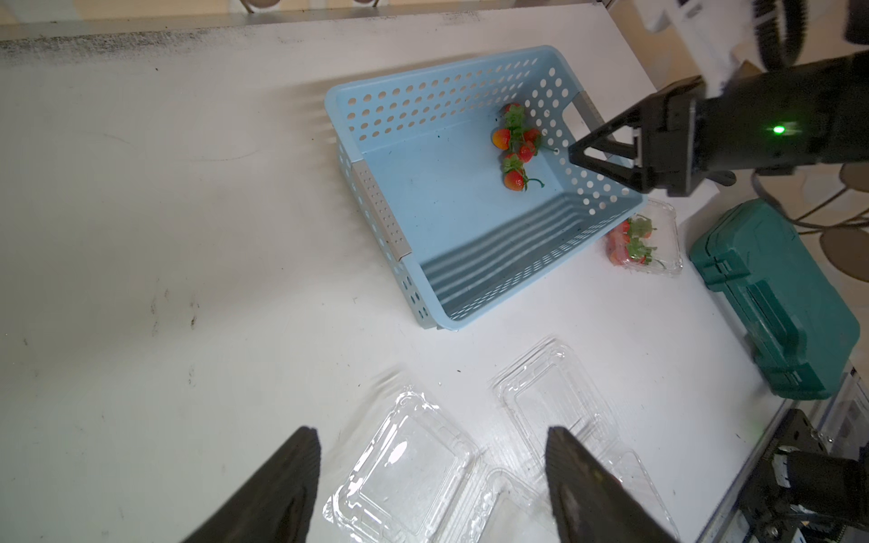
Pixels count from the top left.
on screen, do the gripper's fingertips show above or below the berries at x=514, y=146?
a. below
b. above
a.
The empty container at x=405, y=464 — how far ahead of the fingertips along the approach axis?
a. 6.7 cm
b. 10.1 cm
b.
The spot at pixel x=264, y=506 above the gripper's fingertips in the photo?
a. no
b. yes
a.
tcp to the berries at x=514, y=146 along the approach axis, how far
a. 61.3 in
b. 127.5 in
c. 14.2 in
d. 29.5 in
c.
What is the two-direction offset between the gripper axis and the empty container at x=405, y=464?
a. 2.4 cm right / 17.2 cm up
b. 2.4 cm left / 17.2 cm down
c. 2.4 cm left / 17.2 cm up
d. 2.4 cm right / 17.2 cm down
b.
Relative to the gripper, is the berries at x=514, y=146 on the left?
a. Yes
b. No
b.
